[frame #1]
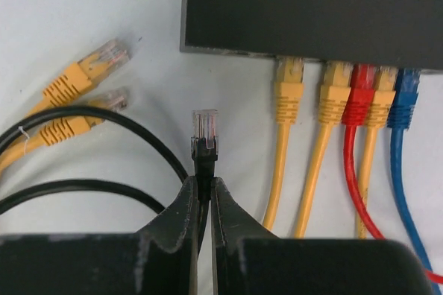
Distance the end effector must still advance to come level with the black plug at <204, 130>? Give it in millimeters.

12 millimeters.

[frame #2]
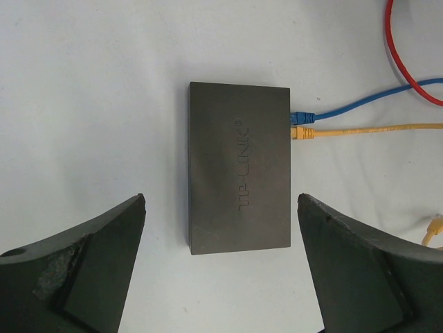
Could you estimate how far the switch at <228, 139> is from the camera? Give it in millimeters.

254 millimeters.

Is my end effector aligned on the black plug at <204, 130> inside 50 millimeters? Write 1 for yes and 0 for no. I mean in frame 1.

1

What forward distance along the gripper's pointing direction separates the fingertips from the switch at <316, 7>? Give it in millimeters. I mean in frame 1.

59 millimeters.

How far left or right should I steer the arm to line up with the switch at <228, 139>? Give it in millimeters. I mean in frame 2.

7 millimeters right.

